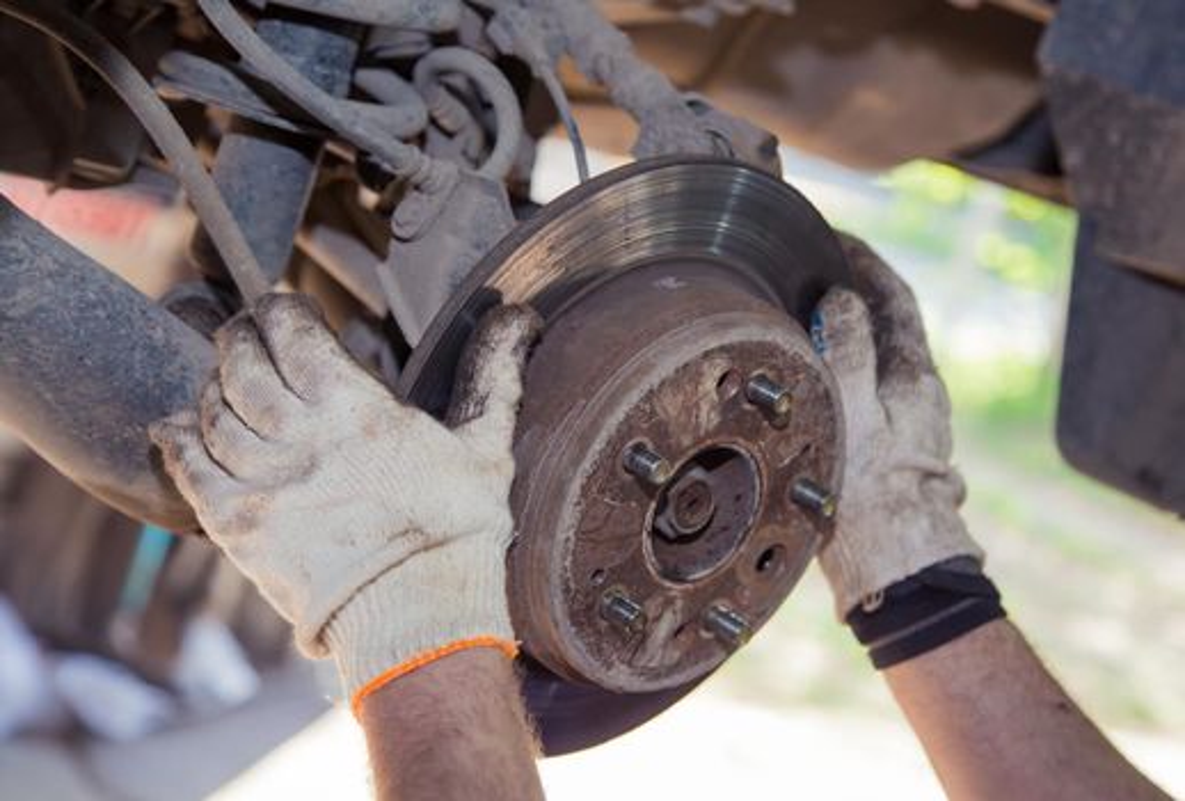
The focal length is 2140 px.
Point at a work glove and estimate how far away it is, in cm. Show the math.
Location: (358, 488)
Edges: (216, 337), (509, 653)
Span in the image = √((509 − 216)² + (653 − 337)²) = 431 px
Actual span ≈ 17.7 cm
Distance from the camera = focal length × actual span / span in the image = 2140 × 17.7 / 431 = 87.9 cm
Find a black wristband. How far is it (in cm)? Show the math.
Location: (925, 612)
Edges: (859, 639), (993, 587)
Span in the image = √((993 − 859)² + (639 − 587)²) = 144 px
Actual span ≈ 7.5 cm
Distance from the camera = focal length × actual span / span in the image = 2140 × 7.5 / 144 = 111.5 cm
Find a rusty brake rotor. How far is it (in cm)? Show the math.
Location: (657, 429)
Edges: (611, 735), (689, 159)
Span in the image = √((689 − 611)² + (735 − 159)²) = 581 px
Actual span ≈ 25.4 cm
Distance from the camera = focal length × actual span / span in the image = 2140 × 25.4 / 581 = 93.6 cm
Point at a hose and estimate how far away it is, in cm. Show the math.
Location: (490, 92)
Edges: (435, 51), (518, 154)
Span in the image = √((518 − 435)² + (154 − 51)²) = 132 px
Actual span ≈ 6.2 cm
Distance from the camera = focal length × actual span / span in the image = 2140 × 6.2 / 132 = 100.5 cm
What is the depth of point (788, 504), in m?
0.981
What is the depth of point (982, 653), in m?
1.099
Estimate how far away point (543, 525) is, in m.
0.901
